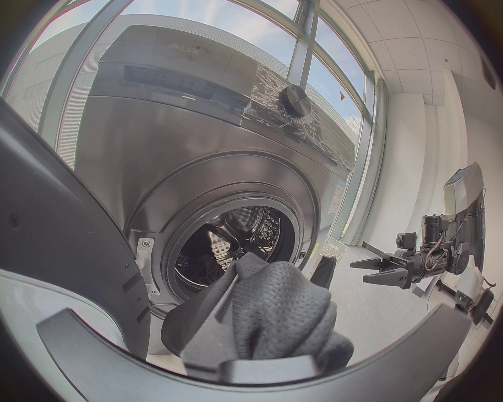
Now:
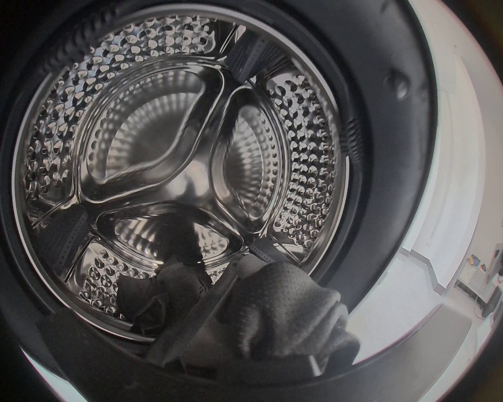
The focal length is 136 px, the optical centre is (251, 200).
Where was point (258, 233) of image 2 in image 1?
[249, 240]
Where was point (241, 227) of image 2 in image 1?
[238, 236]
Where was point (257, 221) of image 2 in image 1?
[249, 232]
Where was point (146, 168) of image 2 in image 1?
hidden
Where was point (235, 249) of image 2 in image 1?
[234, 249]
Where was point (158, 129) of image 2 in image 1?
hidden
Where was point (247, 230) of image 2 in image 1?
[242, 238]
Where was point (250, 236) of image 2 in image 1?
[244, 241]
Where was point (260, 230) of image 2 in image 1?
[250, 238]
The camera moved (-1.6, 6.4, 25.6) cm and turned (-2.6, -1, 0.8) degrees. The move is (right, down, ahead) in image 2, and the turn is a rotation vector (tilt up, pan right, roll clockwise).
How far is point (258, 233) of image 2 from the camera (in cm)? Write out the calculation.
Same point in image 1: (249, 240)
Lens distortion: small
Corrected for the turn = (249, 240) rotated by (2.6, 1, -0.8) degrees = (252, 233)
Disparity in x = 252 - 258 = -6 px, too small to triangulate
Depth: about 40.2 cm
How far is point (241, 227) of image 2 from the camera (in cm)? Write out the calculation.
Same point in image 1: (238, 236)
Lens distortion: small
Corrected for the turn = (238, 236) rotated by (2.6, 1, -0.8) degrees = (241, 230)
Disparity in y = 230 - 227 = 3 px, too small to triangulate
Depth: about 36.6 cm
